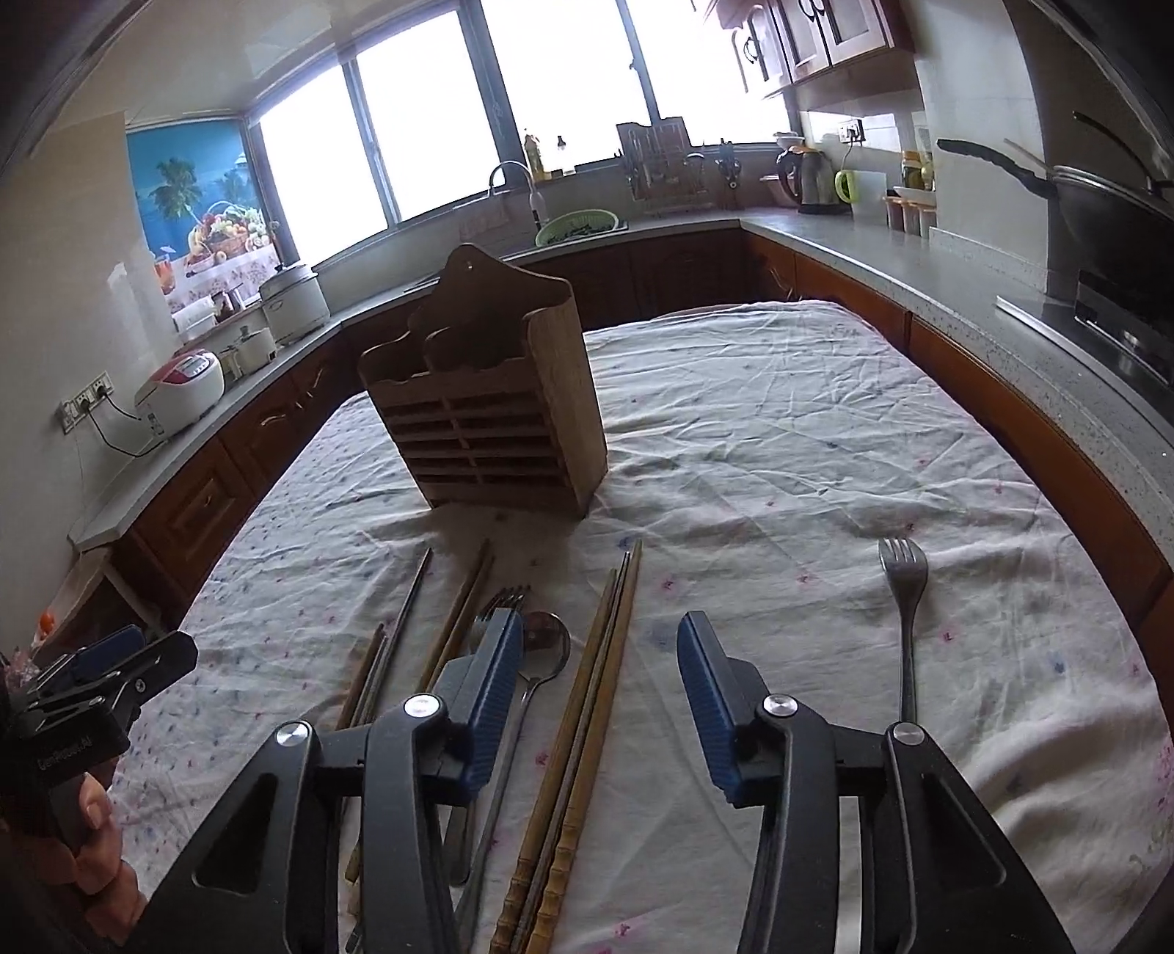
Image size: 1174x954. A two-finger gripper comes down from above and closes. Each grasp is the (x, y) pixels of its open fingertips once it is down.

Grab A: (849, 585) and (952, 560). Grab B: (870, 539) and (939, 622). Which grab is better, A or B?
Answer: A

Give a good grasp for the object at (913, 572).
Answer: [[867, 580], [942, 583]]

